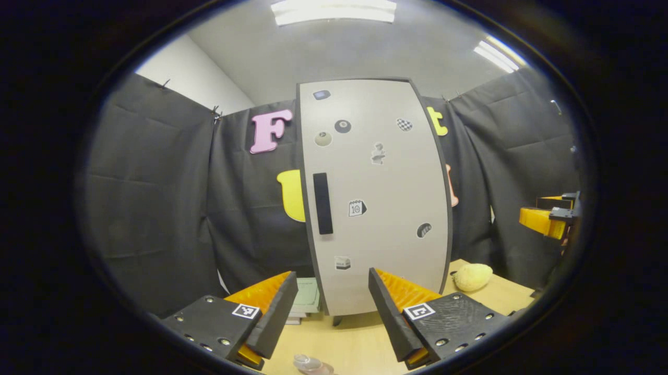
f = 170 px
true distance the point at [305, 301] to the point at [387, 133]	720 mm
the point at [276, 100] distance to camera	2318 mm
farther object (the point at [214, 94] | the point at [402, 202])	the point at [214, 94]
